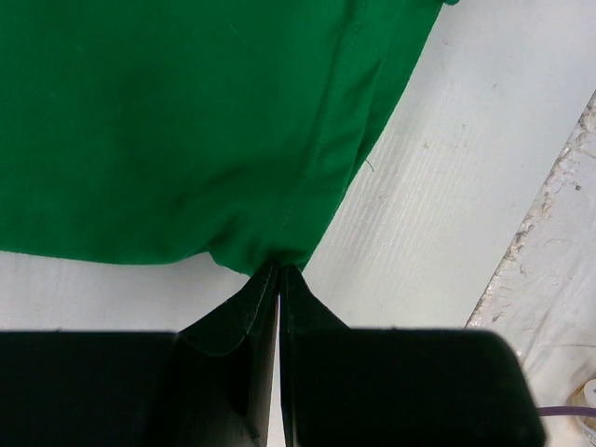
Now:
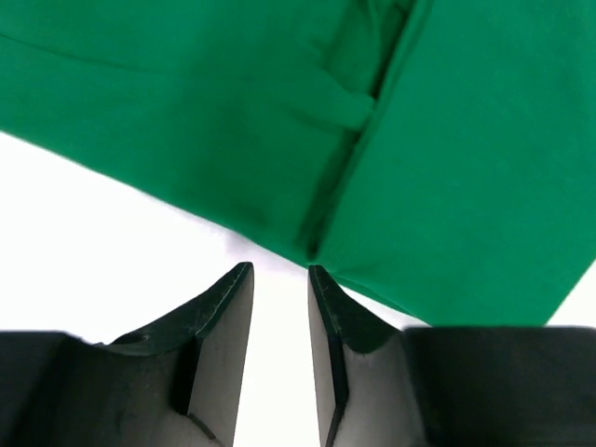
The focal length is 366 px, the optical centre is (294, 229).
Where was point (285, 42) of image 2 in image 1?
out of view
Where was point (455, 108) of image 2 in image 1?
out of view
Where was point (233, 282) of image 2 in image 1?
on the gripper
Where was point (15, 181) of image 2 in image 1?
out of view
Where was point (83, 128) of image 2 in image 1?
out of view
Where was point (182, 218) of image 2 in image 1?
out of view
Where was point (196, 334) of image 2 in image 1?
on the gripper
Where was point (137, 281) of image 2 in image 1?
out of view
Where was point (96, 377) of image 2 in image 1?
on the gripper
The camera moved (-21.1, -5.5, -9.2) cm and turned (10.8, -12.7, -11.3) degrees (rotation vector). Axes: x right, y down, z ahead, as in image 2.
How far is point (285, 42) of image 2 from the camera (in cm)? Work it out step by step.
Match in image 1: out of view, so can't triangulate
Depth ≈ 18.0 cm
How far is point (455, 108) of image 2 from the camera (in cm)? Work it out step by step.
Match in image 1: out of view, so can't triangulate
Depth ≈ 19.9 cm
